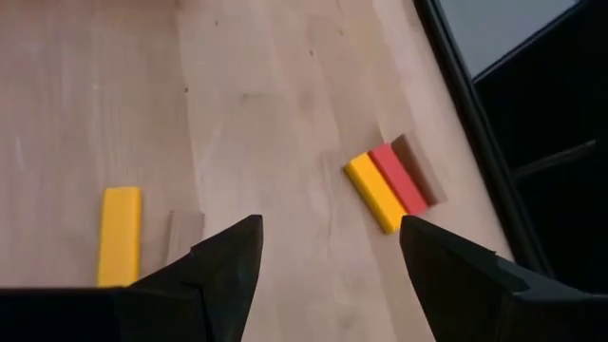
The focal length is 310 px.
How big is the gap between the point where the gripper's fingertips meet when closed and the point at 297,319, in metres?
0.159

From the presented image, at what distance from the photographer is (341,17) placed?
1.171ft

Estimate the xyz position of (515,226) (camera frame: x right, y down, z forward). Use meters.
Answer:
(0.215, 0.054, 0.312)

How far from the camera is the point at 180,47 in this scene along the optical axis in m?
0.284

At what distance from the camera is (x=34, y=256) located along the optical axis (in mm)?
202

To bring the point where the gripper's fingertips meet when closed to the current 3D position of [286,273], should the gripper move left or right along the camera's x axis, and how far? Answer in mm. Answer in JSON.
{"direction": "left", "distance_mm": 26}

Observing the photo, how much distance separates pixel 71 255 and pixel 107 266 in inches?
1.20

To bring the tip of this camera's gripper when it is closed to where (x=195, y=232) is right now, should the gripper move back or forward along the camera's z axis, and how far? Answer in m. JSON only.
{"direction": "forward", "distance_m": 0.122}

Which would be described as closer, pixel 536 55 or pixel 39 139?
pixel 39 139

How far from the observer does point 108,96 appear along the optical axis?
0.251 meters

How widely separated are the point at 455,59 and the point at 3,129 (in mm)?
437

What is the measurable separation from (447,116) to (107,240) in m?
0.350

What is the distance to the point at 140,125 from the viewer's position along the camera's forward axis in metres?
0.250

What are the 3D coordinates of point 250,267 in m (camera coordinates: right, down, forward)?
(-0.016, 0.027, 0.087)

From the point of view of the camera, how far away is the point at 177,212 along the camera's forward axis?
9.15 inches

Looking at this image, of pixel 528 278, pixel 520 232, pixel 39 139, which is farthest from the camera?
pixel 520 232

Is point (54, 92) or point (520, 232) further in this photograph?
point (520, 232)

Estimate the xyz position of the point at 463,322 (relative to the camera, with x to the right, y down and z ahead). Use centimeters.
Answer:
(3.7, 3.5, 7.1)

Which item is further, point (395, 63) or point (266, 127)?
point (395, 63)

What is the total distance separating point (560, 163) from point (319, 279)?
4.621 feet

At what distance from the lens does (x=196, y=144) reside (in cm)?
25.9

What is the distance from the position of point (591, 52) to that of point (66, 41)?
63.32 inches

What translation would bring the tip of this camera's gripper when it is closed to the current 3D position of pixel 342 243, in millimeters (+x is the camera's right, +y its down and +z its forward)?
(21, 42, 158)

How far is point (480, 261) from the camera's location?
0.069 m

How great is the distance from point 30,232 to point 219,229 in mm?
124

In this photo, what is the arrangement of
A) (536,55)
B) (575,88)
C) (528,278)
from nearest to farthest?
1. (528,278)
2. (575,88)
3. (536,55)

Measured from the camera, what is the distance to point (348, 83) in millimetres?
327
